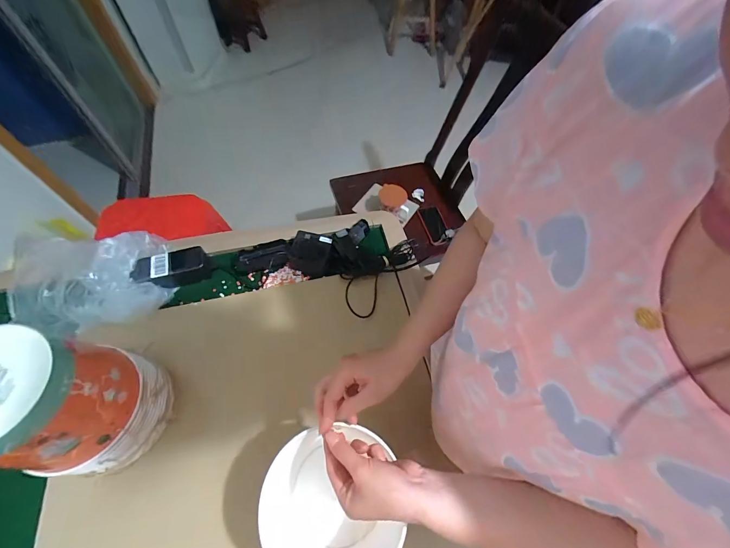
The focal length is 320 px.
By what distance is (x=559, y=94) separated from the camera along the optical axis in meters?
0.203

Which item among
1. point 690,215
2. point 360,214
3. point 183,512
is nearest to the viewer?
point 690,215

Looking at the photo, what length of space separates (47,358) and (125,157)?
7.450 feet

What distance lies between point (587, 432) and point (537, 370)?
0.051 metres

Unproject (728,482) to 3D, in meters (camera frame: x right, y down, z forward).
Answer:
(0.193, 0.110, 0.169)

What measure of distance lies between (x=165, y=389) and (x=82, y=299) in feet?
0.810

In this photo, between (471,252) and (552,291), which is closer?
(552,291)

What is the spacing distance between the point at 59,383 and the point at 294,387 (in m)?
0.335

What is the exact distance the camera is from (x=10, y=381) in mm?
334

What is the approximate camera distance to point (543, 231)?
0.240 metres

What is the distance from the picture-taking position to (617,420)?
0.697 feet

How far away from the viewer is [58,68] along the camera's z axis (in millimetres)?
1459

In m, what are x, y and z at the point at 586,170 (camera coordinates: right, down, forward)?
(0.143, -0.067, 0.206)

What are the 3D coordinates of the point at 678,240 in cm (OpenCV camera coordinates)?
(16.6, -1.8, 16.8)

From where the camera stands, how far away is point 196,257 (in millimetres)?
635

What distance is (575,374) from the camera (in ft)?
0.758

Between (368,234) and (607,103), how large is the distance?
514mm

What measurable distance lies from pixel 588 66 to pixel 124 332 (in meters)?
0.688

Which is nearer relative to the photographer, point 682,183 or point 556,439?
point 682,183

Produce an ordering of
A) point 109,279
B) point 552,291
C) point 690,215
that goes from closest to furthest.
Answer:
point 690,215
point 552,291
point 109,279

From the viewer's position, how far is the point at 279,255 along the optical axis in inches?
26.10

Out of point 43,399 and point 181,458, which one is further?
point 181,458

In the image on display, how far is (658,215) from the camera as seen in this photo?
0.566ft
